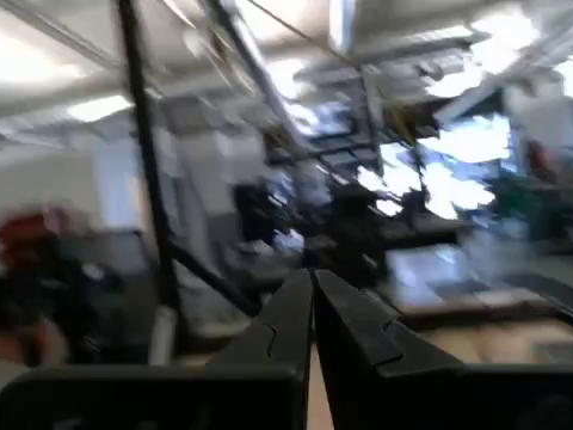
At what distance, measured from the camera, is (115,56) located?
2969mm

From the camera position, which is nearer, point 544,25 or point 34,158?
point 544,25

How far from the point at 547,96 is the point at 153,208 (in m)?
4.244

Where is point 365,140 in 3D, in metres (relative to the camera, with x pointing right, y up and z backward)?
(0.778, 0.734, -3.863)

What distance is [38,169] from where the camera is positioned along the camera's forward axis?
145.11 inches

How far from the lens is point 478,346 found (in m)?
0.664

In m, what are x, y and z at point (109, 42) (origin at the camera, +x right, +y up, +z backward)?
(-1.296, 1.261, -2.823)

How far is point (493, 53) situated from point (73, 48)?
3562 millimetres

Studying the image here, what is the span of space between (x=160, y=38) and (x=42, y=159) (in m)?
1.647

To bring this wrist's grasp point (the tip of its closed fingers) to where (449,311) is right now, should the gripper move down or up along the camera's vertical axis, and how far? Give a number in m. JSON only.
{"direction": "down", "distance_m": 0.177}

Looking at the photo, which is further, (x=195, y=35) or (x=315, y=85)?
(x=315, y=85)

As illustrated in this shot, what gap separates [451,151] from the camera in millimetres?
3918

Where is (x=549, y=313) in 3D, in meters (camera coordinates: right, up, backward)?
(0.492, -0.184, -0.732)

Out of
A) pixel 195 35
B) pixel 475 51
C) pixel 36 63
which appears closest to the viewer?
pixel 36 63

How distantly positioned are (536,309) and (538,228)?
3613 mm

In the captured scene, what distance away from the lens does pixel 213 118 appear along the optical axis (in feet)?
12.983

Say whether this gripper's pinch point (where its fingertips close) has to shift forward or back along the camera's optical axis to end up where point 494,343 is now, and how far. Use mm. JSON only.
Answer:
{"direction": "forward", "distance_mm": 556}

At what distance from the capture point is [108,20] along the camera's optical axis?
2638 millimetres

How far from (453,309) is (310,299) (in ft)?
2.666

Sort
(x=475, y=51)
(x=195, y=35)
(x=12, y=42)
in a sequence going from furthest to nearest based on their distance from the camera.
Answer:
(x=475, y=51), (x=195, y=35), (x=12, y=42)

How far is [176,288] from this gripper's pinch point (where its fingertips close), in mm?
738

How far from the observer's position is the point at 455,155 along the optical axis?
391.6 cm

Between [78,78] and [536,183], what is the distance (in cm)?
423.2

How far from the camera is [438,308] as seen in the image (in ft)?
2.736

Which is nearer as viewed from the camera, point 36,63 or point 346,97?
point 36,63

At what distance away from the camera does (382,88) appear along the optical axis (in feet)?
12.909

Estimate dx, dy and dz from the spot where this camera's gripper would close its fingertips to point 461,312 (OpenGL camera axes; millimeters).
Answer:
(343, -177, -680)
